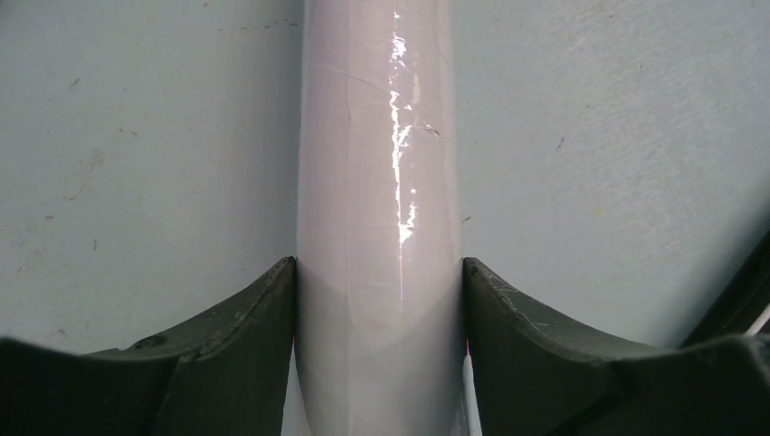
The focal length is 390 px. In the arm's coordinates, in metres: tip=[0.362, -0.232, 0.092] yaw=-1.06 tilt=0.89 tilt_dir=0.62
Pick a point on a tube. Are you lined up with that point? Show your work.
Tube: at (380, 342)
Spot straight below the gripper: (382, 265)
Error right in the image ≈ 0.005 m
Error up in the image ≈ -0.018 m
Image right, in the arm's axes = (cos(yaw), sin(yaw)) = (cos(-1.06), sin(-1.06)) = (0.489, -0.872)
Image up, in the arm's axes = (-sin(yaw), cos(yaw)) = (0.872, 0.489)
Move = error right × image right + error up × image up = 0.005 × (0.489, -0.872) + (-0.018) × (0.872, 0.489) = (-0.013, -0.013) m
New position = tip + move = (0.362, -0.232) + (-0.013, -0.013) = (0.349, -0.245) m
Length of the move = √((-0.013)² + (-0.013)²) = 0.018 m
Lined up (within 0.02 m)? 0.018 < 0.02, so yes
